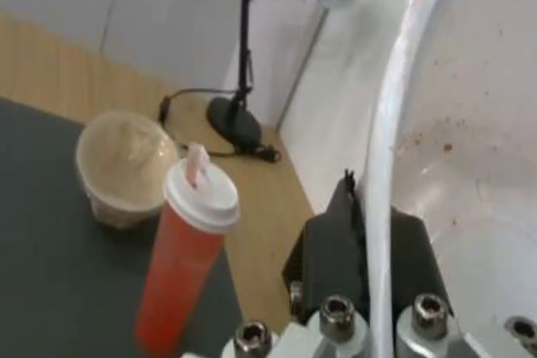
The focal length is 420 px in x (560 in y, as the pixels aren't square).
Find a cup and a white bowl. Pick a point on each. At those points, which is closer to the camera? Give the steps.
Cup: at (197, 216), depth ~ 45.9 cm
White bowl: at (126, 155), depth ~ 70.9 cm
Compare the depths: 45.9 < 70.9
Closer: cup
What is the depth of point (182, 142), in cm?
90.9
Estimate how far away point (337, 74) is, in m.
1.04
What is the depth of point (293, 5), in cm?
120.5
